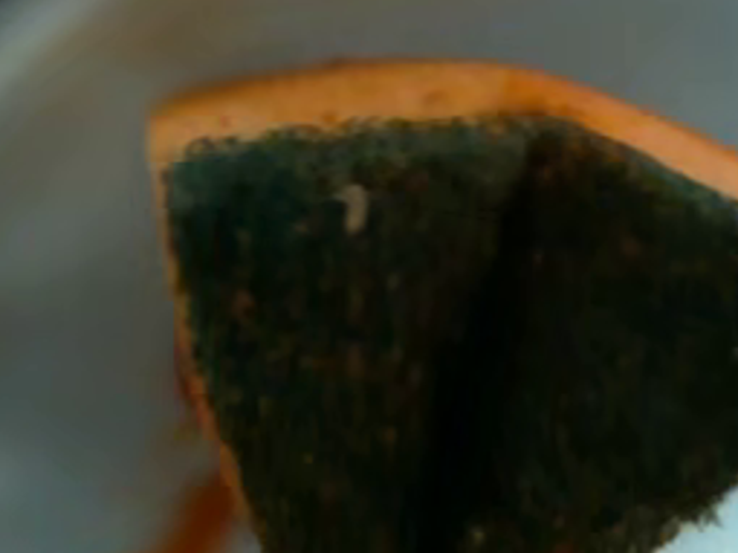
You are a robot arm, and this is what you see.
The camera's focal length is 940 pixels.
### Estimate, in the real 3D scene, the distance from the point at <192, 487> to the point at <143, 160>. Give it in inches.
1.3 inches

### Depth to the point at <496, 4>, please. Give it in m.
0.100 metres

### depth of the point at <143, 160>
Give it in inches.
3.7 inches

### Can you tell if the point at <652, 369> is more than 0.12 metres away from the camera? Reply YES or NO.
NO

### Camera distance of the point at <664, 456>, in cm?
7.0 centimetres

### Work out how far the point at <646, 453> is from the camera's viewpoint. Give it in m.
0.070 metres

